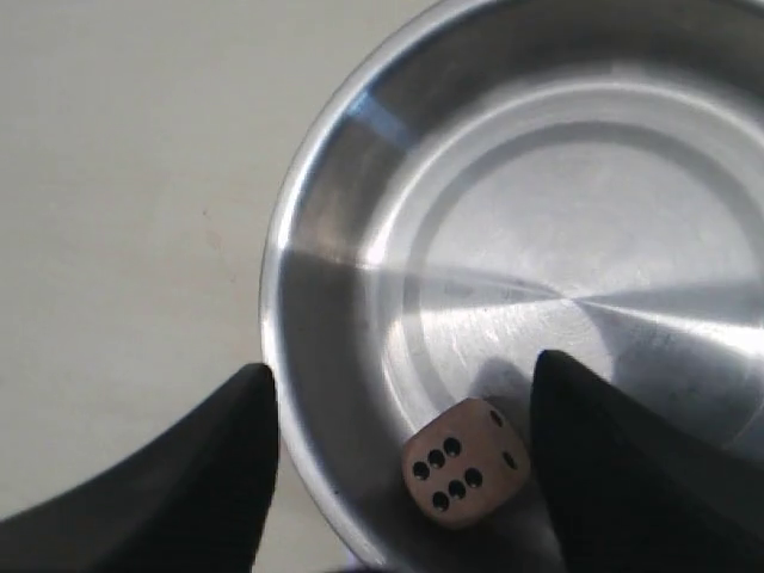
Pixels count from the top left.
Would the die make it through a 0.016 m-wide passage? Answer: No
How far back from the lens is the die? Use m. Answer: About 0.165 m from the camera.
